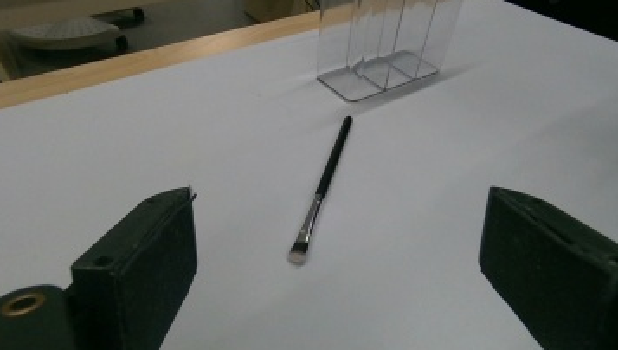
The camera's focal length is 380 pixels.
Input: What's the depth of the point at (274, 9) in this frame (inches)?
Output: 71.9 inches, roughly.
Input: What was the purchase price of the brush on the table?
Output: Cannot be determined from the photo.
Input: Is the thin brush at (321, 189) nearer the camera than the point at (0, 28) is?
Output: yes
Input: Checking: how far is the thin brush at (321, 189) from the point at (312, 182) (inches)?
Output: 0.6 inches or so.
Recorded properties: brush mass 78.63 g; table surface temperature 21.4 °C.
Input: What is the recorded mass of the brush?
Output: 78.63 g
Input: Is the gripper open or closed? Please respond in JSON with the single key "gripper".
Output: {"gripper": "open"}
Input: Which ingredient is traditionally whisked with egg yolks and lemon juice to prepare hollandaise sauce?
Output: Melted butter
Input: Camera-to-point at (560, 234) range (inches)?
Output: Its depth is about 2.9 inches.
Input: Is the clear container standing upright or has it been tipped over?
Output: The clear container is standing upright.
